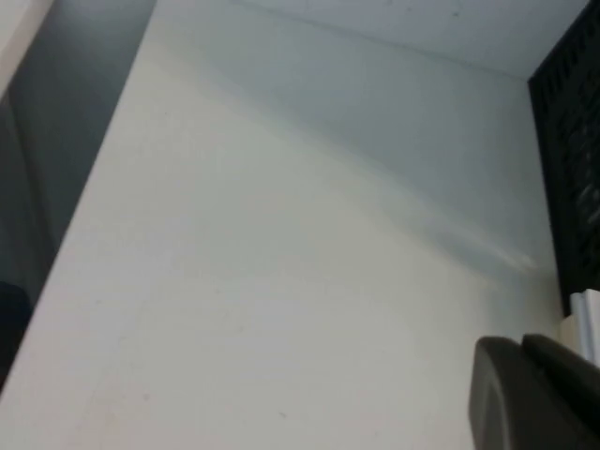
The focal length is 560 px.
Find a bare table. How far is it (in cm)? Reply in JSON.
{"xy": [281, 262], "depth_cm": 40.9}
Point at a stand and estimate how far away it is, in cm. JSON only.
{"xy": [572, 169], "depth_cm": 48.9}
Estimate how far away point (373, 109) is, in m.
0.526
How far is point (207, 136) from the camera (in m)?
0.461
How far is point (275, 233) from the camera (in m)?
0.422
